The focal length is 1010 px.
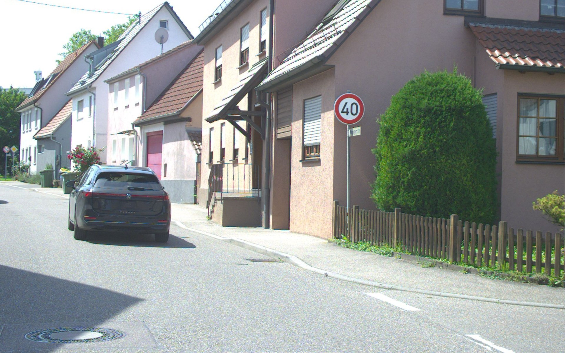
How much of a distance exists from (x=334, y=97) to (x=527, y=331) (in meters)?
10.1

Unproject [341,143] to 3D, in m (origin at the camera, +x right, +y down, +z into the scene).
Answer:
(1.18, -0.56, 19.54)

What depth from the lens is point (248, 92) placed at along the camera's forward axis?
24.9 m

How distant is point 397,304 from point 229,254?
6205 mm

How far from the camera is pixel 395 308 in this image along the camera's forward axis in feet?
38.4

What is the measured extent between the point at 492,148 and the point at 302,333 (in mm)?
9088

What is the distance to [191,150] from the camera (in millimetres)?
40425

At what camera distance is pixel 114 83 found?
183 ft

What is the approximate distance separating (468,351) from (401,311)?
2367 millimetres

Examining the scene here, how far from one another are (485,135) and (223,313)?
8.34 metres

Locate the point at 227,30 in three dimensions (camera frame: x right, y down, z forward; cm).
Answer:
(-169, -456, 3241)

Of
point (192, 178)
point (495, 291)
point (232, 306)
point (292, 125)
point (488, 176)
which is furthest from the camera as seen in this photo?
point (192, 178)

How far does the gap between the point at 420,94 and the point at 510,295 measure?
5960 mm

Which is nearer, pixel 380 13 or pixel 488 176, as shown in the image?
pixel 488 176

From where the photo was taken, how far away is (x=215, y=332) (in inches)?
363

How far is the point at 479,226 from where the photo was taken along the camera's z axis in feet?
57.4

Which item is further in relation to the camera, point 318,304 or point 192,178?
point 192,178

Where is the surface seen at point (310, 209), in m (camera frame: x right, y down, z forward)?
(0.64, 0.79, 21.67)

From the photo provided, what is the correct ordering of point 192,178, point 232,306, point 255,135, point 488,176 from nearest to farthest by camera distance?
point 232,306
point 488,176
point 255,135
point 192,178

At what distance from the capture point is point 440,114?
57.4 ft

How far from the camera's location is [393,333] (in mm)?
9709

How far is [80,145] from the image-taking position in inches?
2427

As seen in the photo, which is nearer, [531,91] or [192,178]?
[531,91]
